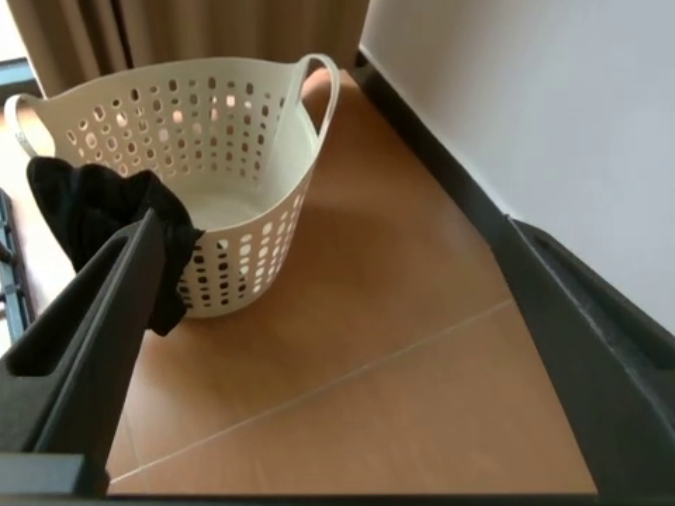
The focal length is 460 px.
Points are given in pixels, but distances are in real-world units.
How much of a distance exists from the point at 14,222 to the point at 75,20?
0.42 metres

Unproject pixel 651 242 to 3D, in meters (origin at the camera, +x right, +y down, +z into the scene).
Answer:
(0.509, -0.017, 0.783)

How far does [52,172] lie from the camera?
0.52 m

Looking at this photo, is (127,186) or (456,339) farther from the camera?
(456,339)

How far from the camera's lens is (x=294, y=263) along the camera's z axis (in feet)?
3.07

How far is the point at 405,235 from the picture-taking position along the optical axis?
1031 millimetres

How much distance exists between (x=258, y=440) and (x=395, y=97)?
890 mm

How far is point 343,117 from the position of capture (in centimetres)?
124.0

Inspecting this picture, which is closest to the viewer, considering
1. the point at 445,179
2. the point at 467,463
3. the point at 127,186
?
the point at 127,186

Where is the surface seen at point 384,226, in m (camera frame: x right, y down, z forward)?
(0.104, -0.059, 1.036)

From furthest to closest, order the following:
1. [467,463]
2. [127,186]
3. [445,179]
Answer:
[445,179] → [467,463] → [127,186]

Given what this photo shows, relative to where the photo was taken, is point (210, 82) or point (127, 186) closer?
point (127, 186)

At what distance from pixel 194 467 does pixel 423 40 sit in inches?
39.25

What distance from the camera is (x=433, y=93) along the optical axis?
3.582 ft

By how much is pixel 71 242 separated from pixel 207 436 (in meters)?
0.38

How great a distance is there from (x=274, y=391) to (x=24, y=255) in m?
0.56

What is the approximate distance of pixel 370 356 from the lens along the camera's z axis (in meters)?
0.84

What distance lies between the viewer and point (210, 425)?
725 millimetres

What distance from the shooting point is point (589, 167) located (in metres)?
0.83

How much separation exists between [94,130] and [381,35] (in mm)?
777

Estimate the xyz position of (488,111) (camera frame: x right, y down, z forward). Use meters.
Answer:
(0.312, -0.294, 0.976)

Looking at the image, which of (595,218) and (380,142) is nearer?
(595,218)

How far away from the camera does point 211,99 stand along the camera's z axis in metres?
0.82
